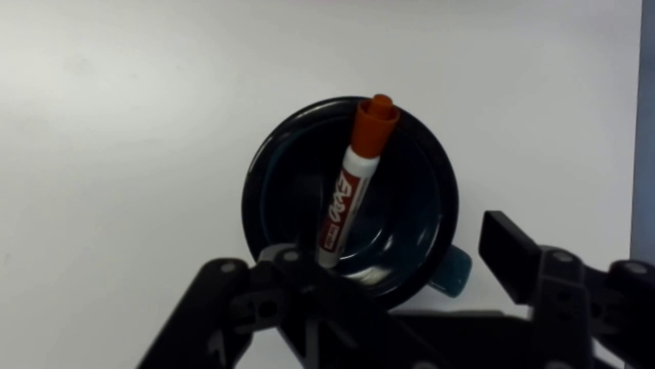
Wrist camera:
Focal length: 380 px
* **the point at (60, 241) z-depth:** 24.1 centimeters.
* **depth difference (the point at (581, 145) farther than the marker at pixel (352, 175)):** 11.7 centimeters.
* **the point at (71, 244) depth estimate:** 24.2 centimeters.
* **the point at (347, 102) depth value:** 17.5 centimeters.
